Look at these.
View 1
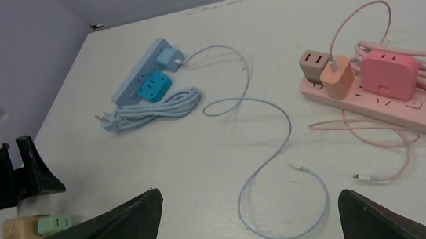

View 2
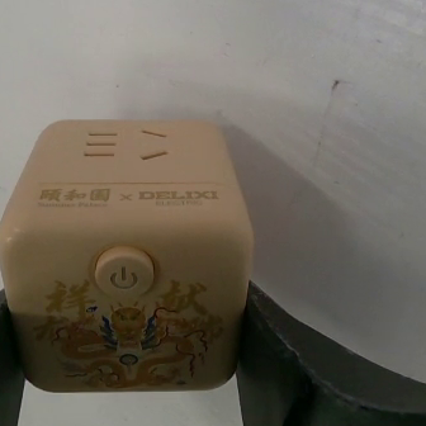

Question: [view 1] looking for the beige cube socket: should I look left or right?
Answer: right

